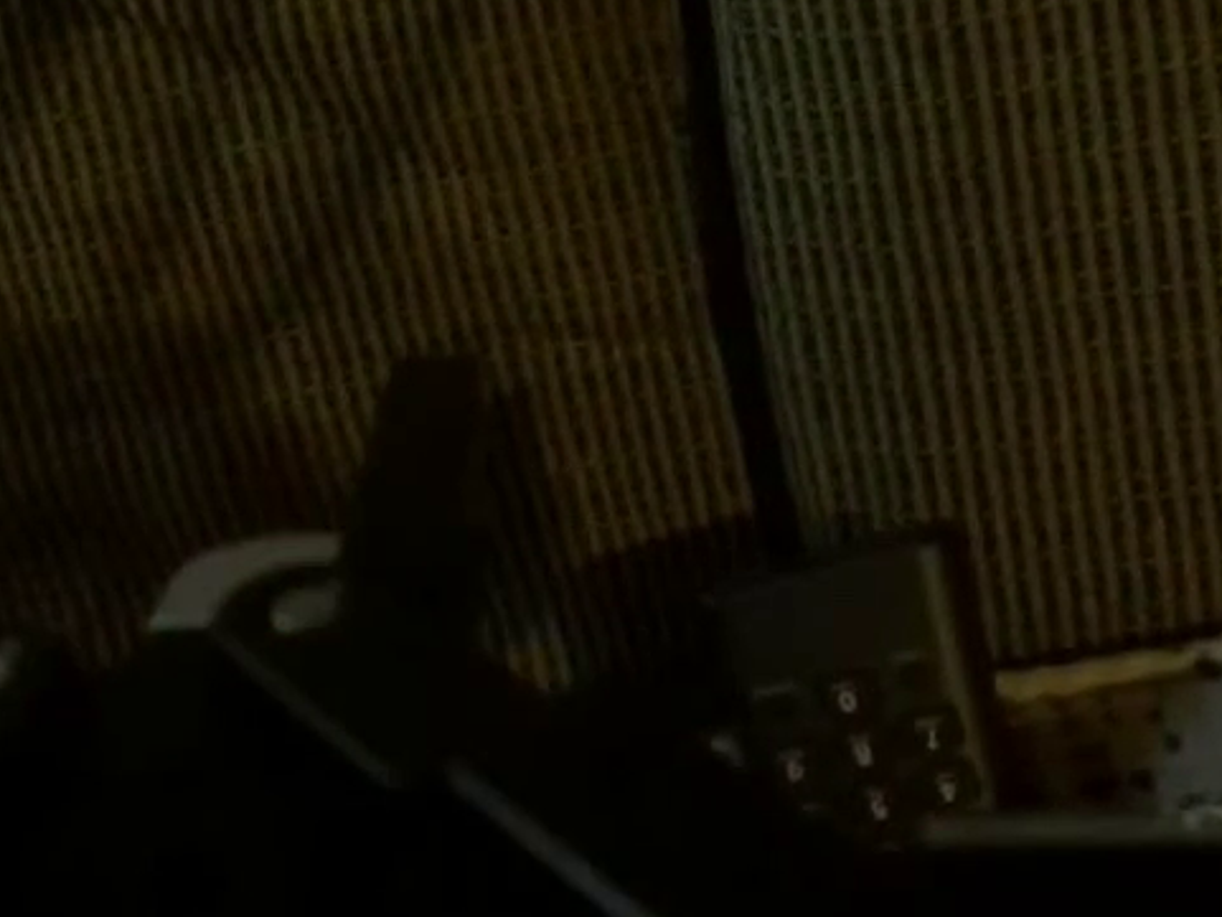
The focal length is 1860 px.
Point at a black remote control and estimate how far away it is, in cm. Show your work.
Position in the image: (849, 633)
Edges: (742, 719), (986, 671)
Span in pixels = sqrt((986 - 742)**2 + (719 - 671)**2) = 249 px
Physical span ~ 4.4 cm
Depth = focal length * physical span / span in pixels = 1860 * 4.4 / 249 = 32.9 cm
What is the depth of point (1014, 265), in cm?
36.8
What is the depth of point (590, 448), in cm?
40.1
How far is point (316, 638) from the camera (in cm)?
11.1
